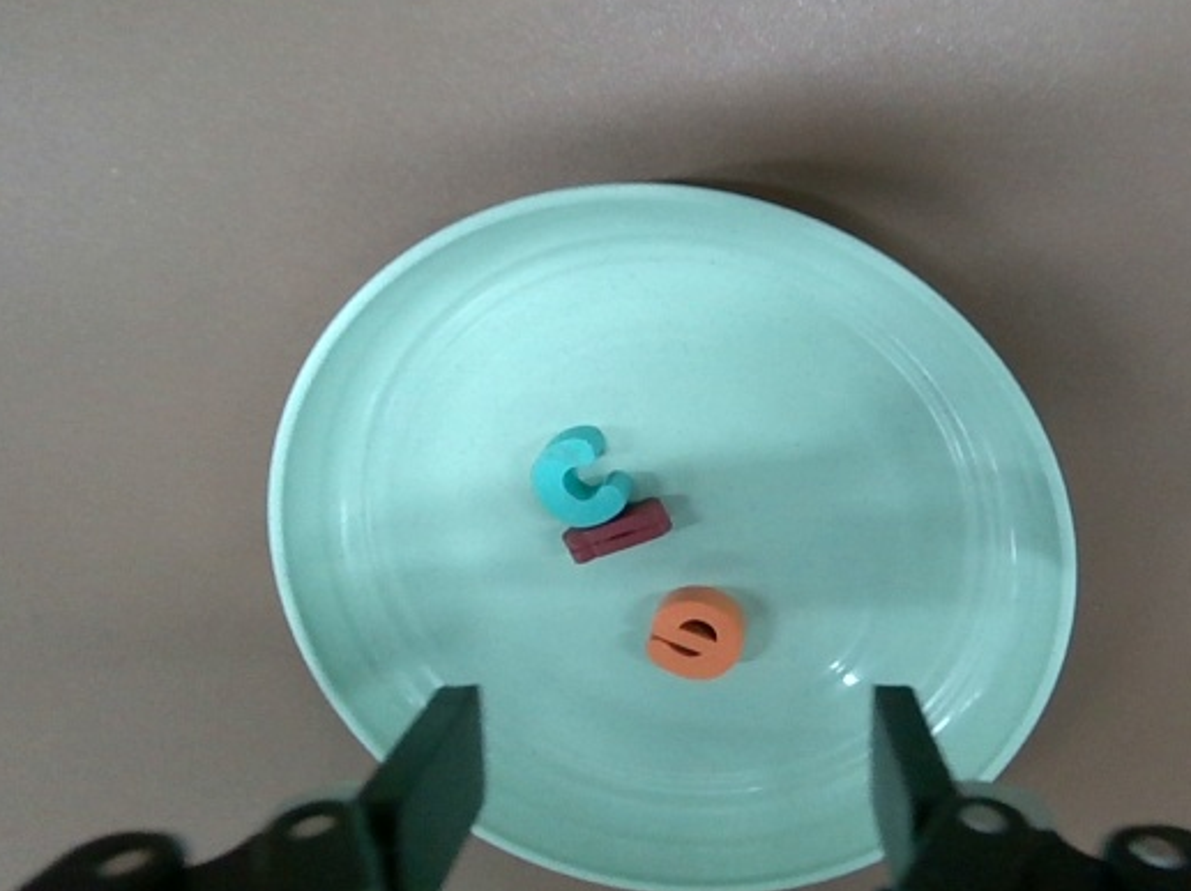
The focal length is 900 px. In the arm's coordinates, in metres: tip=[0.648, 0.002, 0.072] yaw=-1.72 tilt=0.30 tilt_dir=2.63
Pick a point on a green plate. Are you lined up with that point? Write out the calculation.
Green plate: at (846, 457)
Going straight down, the gripper lands at: (723, 523)
Gap right in the image ≈ 0.030 m
Gap up in the image ≈ 0.020 m
Image right, in the arm's axes = (cos(yaw), sin(yaw)) = (cos(-1.72), sin(-1.72)) = (-0.149, -0.989)
Image up, in the arm's axes = (-sin(yaw), cos(yaw)) = (0.989, -0.149)
Move = gap right × image right + gap up × image up = 0.030 × (-0.149, -0.989) + 0.020 × (0.989, -0.149) = (0.015, -0.033) m
New position = tip + move = (0.648, 0.002) + (0.015, -0.033) = (0.663, -0.031) m
Distance to move = √(0.015² + (-0.033)²) = 0.036 m
Lined up (within 0.02 m)? 0.036 ≥ 0.02, so no
